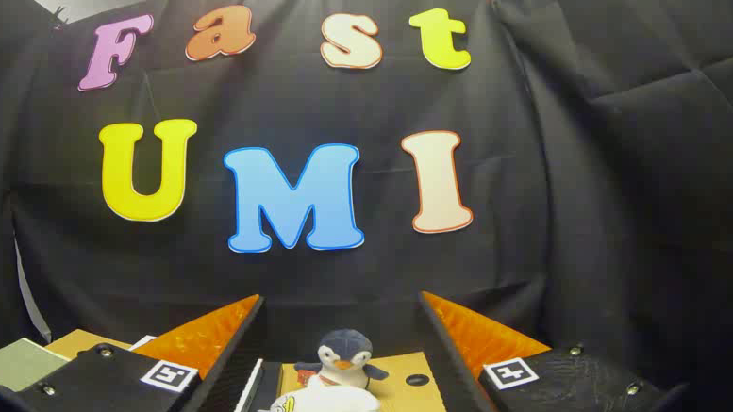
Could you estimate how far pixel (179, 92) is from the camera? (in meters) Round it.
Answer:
About 0.71 meters.
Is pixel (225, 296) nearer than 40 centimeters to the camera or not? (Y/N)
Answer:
N.
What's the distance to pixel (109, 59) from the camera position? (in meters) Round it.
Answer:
About 0.66 meters.
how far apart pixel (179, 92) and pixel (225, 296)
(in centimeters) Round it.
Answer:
About 66 centimeters.
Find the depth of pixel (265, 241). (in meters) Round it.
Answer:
About 0.74 meters.
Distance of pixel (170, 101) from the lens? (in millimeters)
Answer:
About 707 millimeters.
